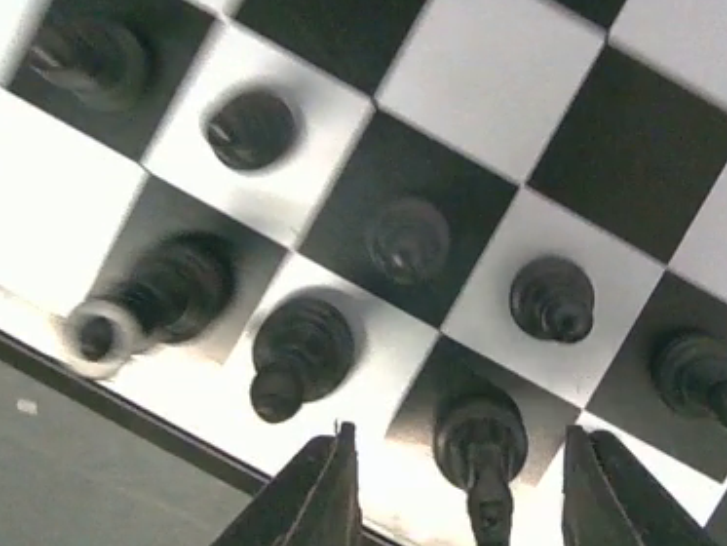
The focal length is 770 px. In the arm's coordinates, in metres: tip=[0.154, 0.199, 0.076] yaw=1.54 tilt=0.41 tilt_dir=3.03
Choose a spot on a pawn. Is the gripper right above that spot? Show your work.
Pawn: at (303, 344)
Where the gripper would land: (452, 373)
Error right in the picture ~ -0.026 m
Error up in the picture ~ 0.008 m
Picture right, in the arm's axes = (cos(yaw), sin(yaw)) = (cos(1.54), sin(1.54)) = (0.031, 1.000)
Picture up, in the arm's axes = (-sin(yaw), cos(yaw)) = (-1.000, 0.031)
Move = error right * picture right + error up * picture up = -0.026 * (0.031, 1.000) + 0.008 * (-1.000, 0.031) = (-0.009, -0.026) m
Goal = tip + move = (0.154, 0.199) + (-0.009, -0.026) = (0.145, 0.173) m
Distance to move = sqrt((-0.009)**2 + (-0.026)**2) = 0.028 m
Lined up (within 0.02 m)? 0.028 >= 0.02, so no
